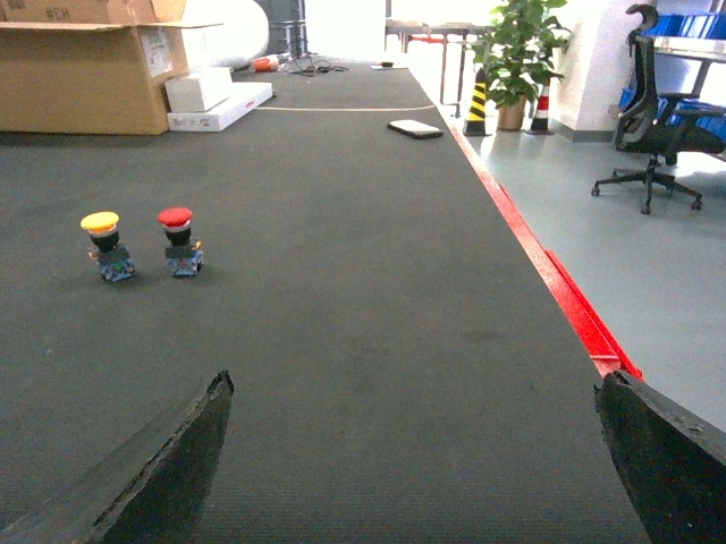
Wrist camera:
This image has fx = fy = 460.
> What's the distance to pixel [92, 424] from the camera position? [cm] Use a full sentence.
The z-distance from the camera to pixel [92, 424] is 36.2cm.
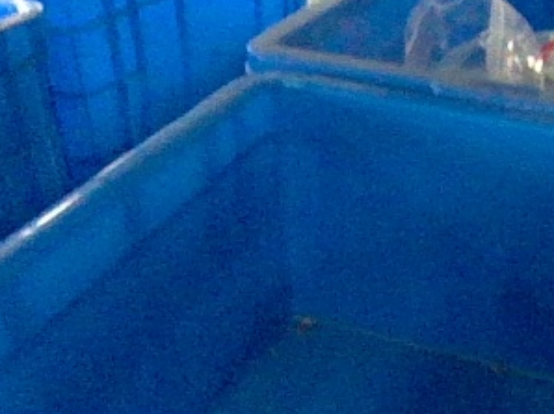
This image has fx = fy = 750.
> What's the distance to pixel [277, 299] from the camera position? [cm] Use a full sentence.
The z-distance from the camera to pixel [277, 299] is 45.8cm.
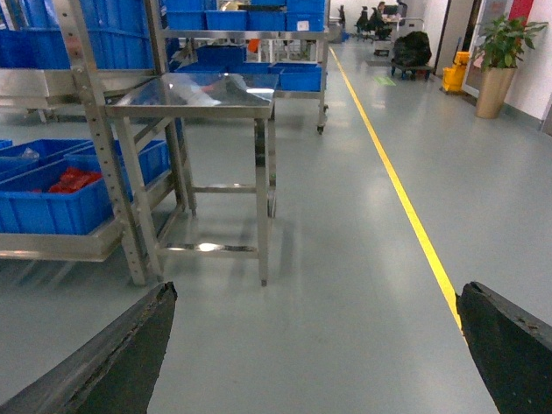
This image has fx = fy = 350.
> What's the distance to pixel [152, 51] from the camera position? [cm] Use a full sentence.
The z-distance from the camera to pixel [152, 51] is 162.3cm.
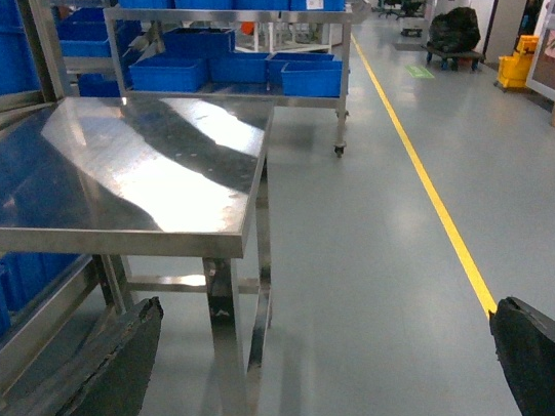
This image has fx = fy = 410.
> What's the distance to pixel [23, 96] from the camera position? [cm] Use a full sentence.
The z-distance from the camera to pixel [23, 96] is 99.2cm.
